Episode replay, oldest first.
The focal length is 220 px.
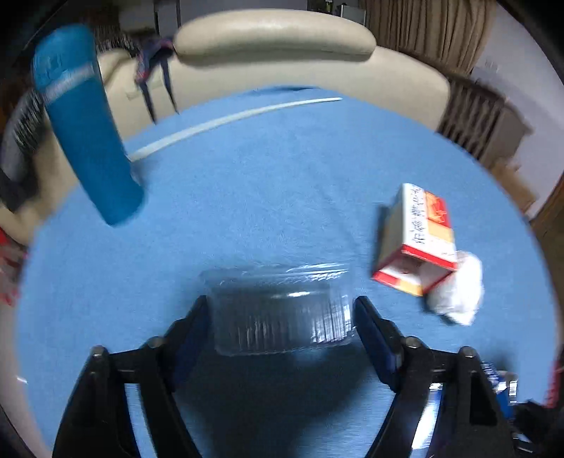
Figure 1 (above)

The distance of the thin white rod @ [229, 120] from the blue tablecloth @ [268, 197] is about twenty-two centimetres.
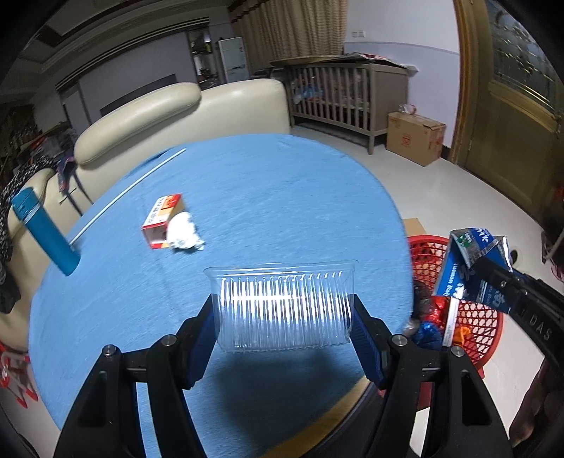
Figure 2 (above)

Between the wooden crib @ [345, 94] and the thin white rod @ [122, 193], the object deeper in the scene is the wooden crib.
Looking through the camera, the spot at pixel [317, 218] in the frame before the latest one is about nineteen centimetres away.
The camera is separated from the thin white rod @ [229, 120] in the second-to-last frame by thirty-three centimetres.
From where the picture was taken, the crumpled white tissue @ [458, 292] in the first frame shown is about eleven centimetres away.
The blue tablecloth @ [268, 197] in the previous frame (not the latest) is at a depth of twenty-one centimetres.
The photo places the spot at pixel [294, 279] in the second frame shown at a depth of eleven centimetres.
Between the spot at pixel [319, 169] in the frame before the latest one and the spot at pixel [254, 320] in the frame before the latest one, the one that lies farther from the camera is the spot at pixel [319, 169] in the frame before the latest one.
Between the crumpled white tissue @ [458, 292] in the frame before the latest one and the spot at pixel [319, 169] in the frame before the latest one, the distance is twenty centimetres.
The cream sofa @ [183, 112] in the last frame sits sixty-two centimetres from the camera.
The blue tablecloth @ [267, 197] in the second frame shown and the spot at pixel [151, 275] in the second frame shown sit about twenty-two centimetres from each other.
